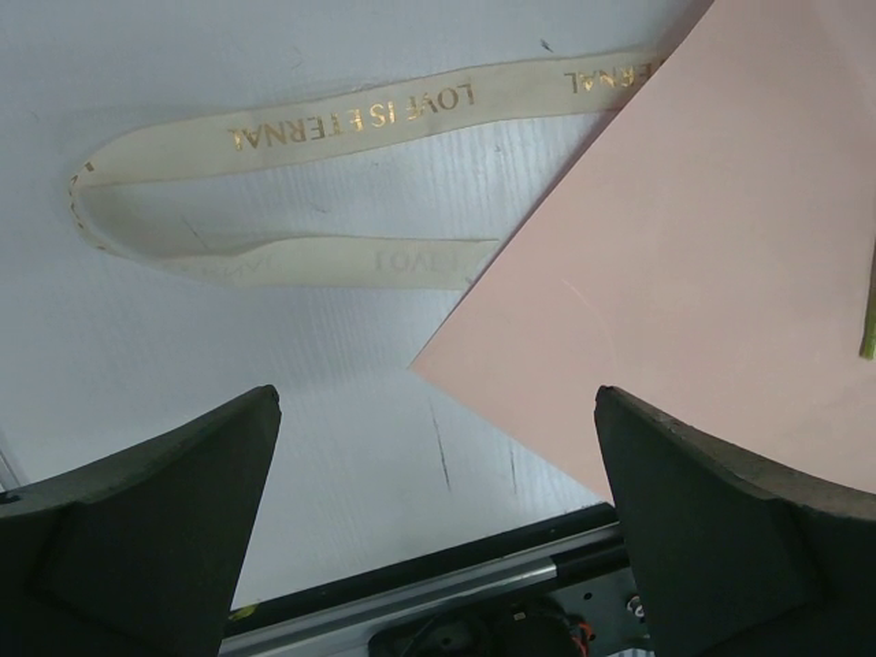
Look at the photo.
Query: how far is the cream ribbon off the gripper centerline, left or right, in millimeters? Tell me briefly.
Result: Looks like 26 mm to the left.
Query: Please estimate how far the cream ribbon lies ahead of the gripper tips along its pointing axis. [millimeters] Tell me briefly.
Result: About 146 mm.
